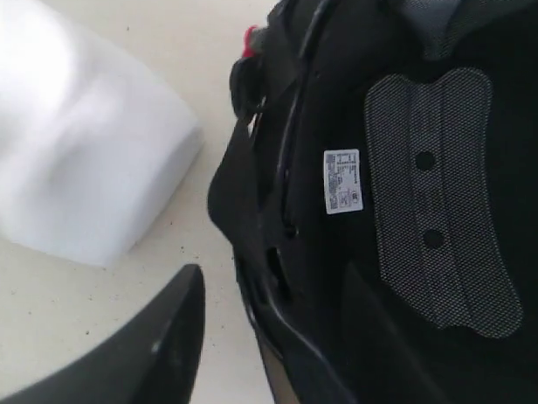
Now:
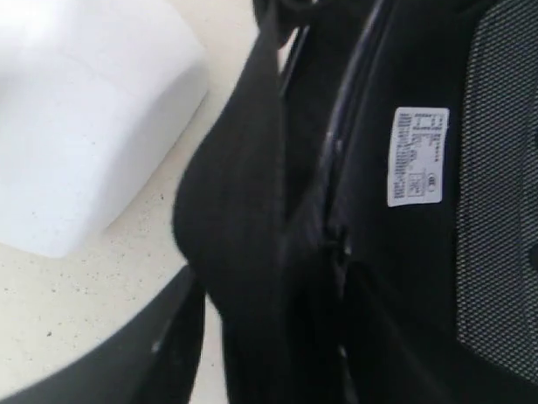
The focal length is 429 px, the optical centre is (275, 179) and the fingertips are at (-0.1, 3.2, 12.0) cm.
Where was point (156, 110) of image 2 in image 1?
[171, 160]
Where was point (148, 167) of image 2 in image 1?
[161, 203]
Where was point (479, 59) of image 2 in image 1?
[370, 117]
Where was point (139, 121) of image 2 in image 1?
[160, 168]
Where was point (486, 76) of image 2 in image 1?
[377, 127]
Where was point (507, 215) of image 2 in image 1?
[406, 213]
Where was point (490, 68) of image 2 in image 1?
[378, 122]
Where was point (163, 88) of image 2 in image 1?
[175, 146]
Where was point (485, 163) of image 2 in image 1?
[386, 181]
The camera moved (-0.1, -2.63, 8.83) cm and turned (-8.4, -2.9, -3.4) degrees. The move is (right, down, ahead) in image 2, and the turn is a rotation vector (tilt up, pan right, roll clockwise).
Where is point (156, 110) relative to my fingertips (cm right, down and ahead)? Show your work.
In image 1: (171, 160)
Lens distortion: small
Corrected for the turn = (171, 160) rotated by (8.4, 2.9, 3.4) degrees = (195, 91)
Parallax in x = 195 - 156 = 39 px
Pixels from centre = 195 - 275 = -80 px
Depth = (focal length * move right - pixels from centre * move ahead) / parallax = (429 * (-0.1) - (-80) * 8.83) / 39 = (-42.9 - (-706.4)) / 39 = 663.5 / 39 = 17.0 cm
Right of the camera = (x - centre x) * depth / focal length = (156 - 275) * 17.0 / 429 = -4.7 cm
Down from the camera = (y - centre y) * depth / focal length = (110 - 179) * 17.0 / 429 = -2.7 cm
From the fingertips = (right, down, depth) - fingertips = (-4.7, -2.7, 17.0) - (-0.1, 3.2, 12.0) = (-4.6, -5.9, 5.0) cm
Would the fingertips close on that exact spot? no
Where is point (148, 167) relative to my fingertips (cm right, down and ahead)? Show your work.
In image 1: (161, 203)
Lens distortion: small
Corrected for the turn = (161, 203) rotated by (8.4, 2.9, 3.4) degrees = (184, 134)
Parallax in x = 184 - 148 = 36 px
Pixels from centre = 184 - 275 = -91 px
Depth = (focal length * move right - pixels from centre * move ahead) / parallax = (429 * (-0.1) - (-91) * 8.83) / 36 = (-42.9 - (-803.53)) / 36 = 760.63 / 36 = 21.1 cm
Right of the camera = (x - centre x) * depth / focal length = (148 - 275) * 21.1 / 429 = -6.2 cm
Down from the camera = (y - centre y) * depth / focal length = (167 - 179) * 21.1 / 429 = -0.6 cm
From the fingertips = (right, down, depth) - fingertips = (-6.2, -0.6, 21.1) - (-0.1, 3.2, 12.0) = (-6.1, -3.8, 9.1) cm
Would the fingertips close on that exact spot? no
